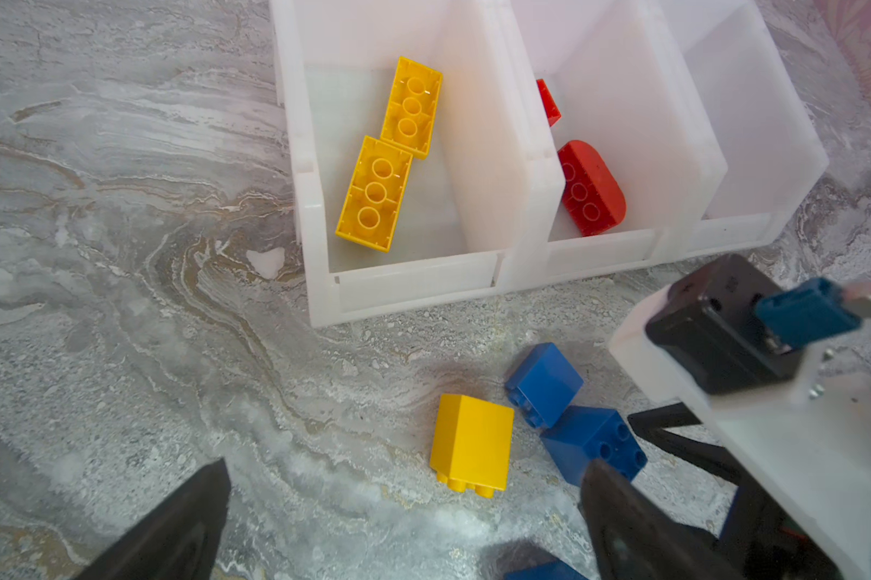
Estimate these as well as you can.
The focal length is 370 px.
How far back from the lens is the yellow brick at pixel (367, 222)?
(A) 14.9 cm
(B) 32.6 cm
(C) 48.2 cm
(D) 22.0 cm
D
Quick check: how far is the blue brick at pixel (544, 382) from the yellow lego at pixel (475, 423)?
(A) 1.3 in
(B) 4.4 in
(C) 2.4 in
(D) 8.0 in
C
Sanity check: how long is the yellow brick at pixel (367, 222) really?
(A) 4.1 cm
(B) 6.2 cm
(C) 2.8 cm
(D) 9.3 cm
B
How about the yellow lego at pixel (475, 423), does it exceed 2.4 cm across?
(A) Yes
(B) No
A
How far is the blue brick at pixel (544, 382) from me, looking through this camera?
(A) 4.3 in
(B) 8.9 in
B
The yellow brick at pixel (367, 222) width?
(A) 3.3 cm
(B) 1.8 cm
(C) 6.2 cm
A
